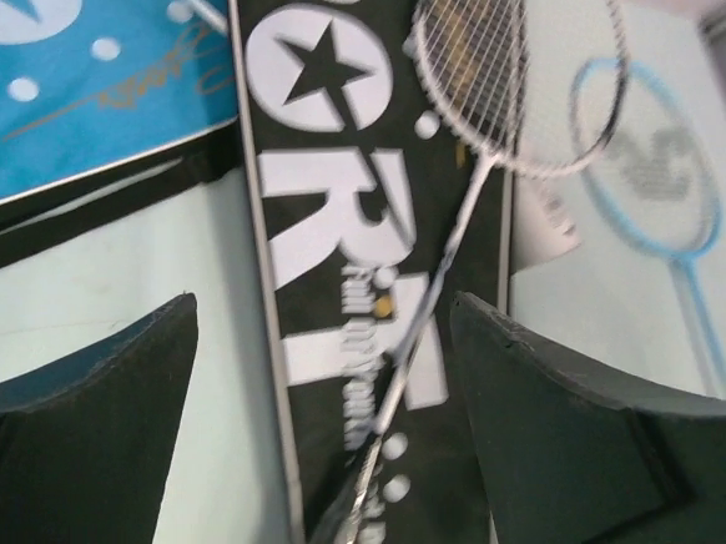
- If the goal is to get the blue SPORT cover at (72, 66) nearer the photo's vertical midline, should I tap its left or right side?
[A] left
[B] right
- A
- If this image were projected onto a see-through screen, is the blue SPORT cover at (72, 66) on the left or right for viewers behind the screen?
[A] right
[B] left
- A
